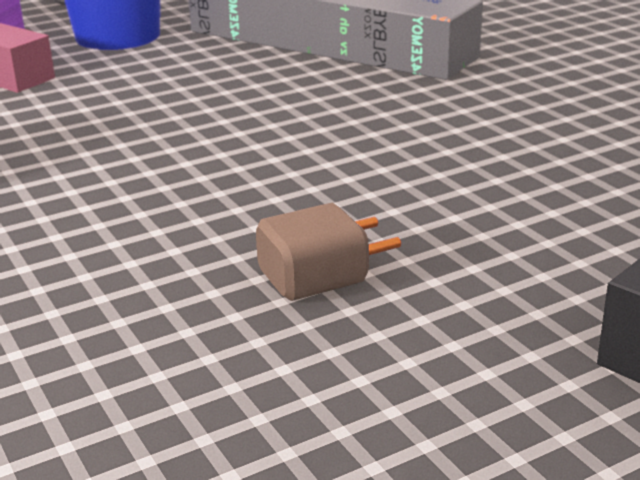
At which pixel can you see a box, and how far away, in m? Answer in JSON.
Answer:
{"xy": [355, 30], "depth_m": 0.604}

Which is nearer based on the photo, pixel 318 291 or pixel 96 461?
pixel 96 461

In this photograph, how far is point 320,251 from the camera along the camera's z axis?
37.5cm

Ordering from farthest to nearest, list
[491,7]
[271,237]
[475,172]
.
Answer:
[491,7]
[475,172]
[271,237]

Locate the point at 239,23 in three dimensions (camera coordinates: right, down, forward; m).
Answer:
(-0.051, -0.138, 0.649)

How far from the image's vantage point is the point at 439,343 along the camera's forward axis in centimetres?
35.8

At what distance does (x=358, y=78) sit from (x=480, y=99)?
0.247ft

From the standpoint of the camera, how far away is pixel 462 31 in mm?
585

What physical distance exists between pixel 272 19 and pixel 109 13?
101 mm

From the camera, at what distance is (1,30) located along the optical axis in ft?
1.970

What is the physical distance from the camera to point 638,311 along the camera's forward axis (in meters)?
0.324

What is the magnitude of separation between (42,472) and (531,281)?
0.194 m

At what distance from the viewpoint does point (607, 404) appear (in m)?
0.327

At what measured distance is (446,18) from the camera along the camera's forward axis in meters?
0.570

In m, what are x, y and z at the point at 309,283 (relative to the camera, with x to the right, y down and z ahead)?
(-0.004, 0.016, 0.378)

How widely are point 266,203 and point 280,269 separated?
8.3cm

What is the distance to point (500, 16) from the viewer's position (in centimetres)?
68.9
